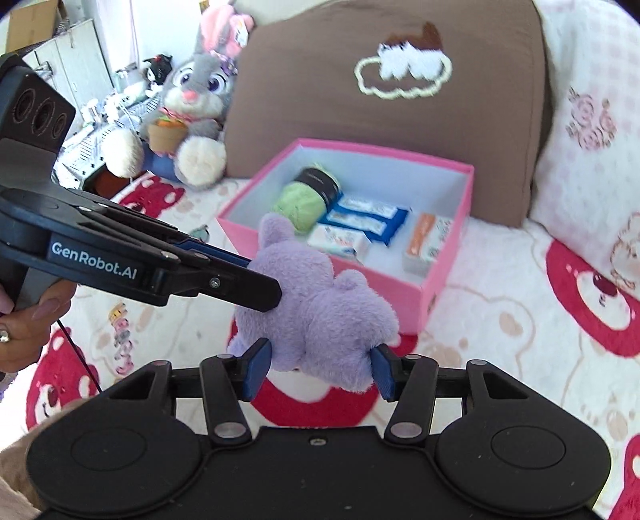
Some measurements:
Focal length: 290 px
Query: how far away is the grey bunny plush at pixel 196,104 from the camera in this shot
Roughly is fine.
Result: 561 mm
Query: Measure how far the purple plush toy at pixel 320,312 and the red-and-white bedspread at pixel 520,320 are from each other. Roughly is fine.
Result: 303 mm
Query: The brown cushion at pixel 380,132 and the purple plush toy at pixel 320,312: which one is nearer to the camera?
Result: The purple plush toy
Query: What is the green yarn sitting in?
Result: A pink-rimmed box
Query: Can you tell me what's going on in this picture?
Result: Black grippers are closing around a fluffy purple plush toy above a patterned bedspread, with an open box of small items and some cushions behind it.
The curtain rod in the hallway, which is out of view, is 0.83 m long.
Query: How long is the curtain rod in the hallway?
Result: The curtain rod in the hallway is 0.83 m long.
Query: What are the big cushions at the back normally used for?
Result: They are normally used for resting your head or leaning back on.
